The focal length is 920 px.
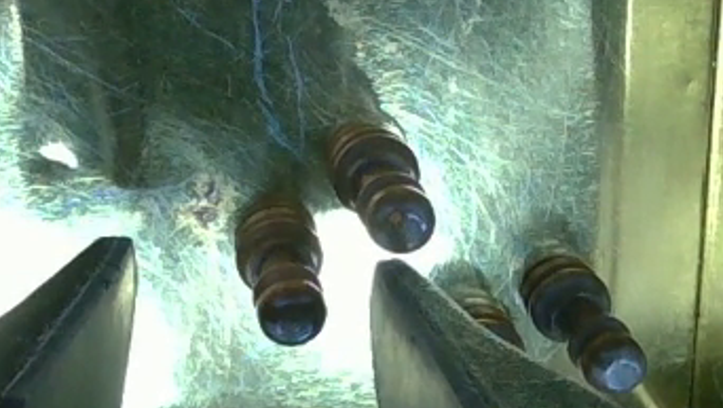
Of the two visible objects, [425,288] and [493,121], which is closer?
[425,288]

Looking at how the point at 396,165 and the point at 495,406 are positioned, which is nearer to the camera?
the point at 495,406

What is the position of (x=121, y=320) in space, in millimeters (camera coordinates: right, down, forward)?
(-35, 17, 132)

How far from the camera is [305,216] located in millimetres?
166

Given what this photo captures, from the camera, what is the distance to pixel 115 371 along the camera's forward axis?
127 millimetres

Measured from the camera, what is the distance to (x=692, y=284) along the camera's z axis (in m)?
0.19

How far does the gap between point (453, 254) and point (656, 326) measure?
0.05m

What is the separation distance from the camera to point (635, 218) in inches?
7.15

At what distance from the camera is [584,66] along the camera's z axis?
0.17 meters

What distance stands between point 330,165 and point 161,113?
0.102 ft

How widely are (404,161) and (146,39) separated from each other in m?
0.05

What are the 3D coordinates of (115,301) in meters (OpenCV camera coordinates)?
(-0.034, 0.013, 0.124)

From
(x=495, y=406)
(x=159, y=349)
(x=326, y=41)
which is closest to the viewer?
(x=495, y=406)

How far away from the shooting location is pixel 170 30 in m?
0.15

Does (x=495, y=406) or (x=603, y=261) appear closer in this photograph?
(x=495, y=406)

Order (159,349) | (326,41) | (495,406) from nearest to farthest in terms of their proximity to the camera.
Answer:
1. (495,406)
2. (326,41)
3. (159,349)

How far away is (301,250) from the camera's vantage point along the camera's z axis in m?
0.16

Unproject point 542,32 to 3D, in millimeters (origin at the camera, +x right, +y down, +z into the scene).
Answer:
(31, -30, 161)

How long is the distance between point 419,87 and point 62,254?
0.07 m

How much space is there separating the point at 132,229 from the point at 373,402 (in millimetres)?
62

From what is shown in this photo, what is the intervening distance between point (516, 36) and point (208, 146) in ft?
0.19

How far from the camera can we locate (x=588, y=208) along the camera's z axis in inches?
7.04

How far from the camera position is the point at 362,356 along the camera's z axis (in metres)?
0.18
